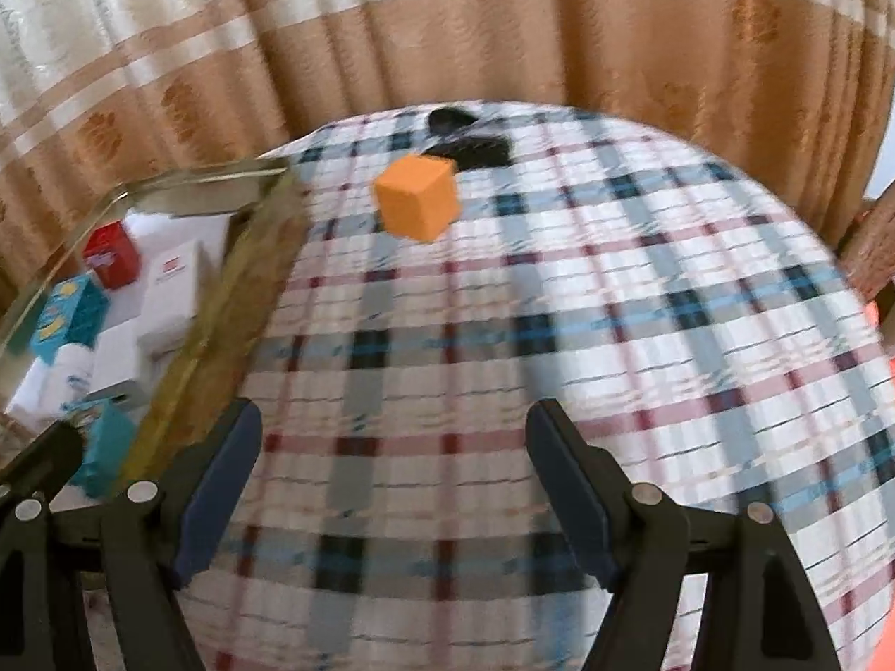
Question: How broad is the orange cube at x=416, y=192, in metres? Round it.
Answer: 0.05m.

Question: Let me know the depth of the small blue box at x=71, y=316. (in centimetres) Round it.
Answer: 23cm.

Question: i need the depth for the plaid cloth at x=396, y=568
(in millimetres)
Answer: 138mm.

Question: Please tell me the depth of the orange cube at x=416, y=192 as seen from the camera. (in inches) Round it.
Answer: 9in.

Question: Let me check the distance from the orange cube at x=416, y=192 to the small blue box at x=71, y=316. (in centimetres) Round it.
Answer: 24cm.

